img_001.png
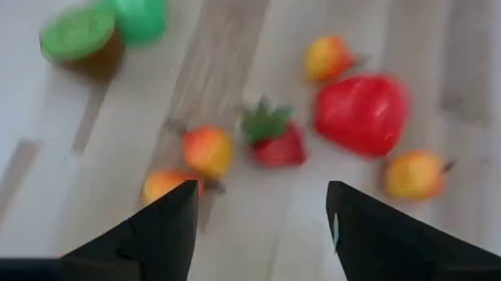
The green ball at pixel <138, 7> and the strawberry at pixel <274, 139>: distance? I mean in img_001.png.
12.8 centimetres
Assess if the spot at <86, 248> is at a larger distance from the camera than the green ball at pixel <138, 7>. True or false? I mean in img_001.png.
false
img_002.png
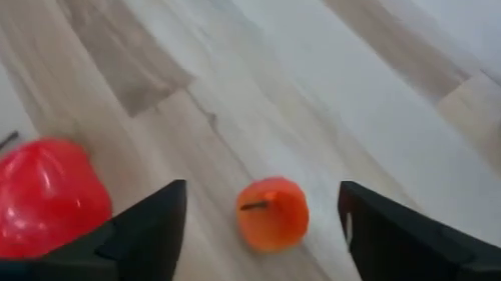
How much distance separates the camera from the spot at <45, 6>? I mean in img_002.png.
19.0 centimetres
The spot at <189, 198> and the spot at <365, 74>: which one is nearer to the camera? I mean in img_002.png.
the spot at <189, 198>
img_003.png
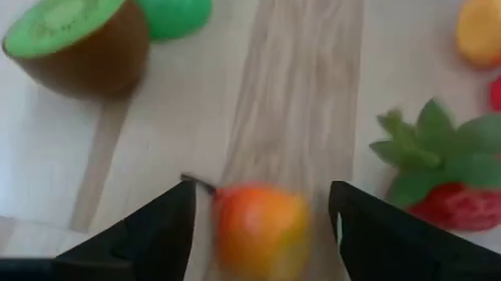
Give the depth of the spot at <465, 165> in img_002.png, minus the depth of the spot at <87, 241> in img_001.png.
-2.9 centimetres
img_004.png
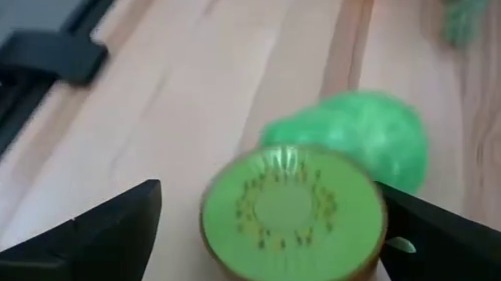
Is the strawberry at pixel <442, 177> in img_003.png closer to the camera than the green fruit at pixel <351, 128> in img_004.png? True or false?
true
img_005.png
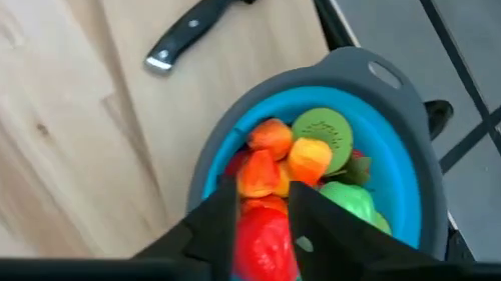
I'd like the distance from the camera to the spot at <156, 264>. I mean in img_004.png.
11.5 centimetres
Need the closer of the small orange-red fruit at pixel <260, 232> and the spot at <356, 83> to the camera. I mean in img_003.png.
the small orange-red fruit at pixel <260, 232>
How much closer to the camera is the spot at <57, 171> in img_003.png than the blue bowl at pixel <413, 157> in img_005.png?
13.7 centimetres
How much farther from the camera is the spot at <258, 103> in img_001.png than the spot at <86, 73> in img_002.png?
4.4 centimetres
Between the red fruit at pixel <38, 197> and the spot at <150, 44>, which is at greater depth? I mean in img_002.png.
the spot at <150, 44>
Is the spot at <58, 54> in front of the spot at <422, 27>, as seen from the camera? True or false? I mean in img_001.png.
true
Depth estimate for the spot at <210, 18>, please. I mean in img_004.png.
17.8 centimetres
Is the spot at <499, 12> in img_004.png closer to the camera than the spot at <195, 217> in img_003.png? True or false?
false
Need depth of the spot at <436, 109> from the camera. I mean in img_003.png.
9.8 centimetres
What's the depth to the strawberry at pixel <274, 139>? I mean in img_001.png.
18.7 centimetres
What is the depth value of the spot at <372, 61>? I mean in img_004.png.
15.8 centimetres
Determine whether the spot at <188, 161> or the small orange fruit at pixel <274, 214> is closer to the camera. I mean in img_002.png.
the small orange fruit at pixel <274, 214>
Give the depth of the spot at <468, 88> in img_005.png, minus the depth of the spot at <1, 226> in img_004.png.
166.5 centimetres
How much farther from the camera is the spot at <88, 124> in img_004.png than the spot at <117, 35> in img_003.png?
4.2 centimetres
